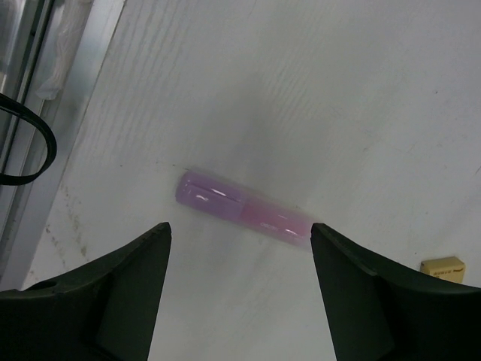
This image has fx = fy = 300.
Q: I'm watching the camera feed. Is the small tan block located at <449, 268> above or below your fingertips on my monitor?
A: Below.
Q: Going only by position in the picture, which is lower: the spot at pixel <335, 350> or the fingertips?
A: The spot at pixel <335, 350>.
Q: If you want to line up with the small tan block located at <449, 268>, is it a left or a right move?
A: Right.
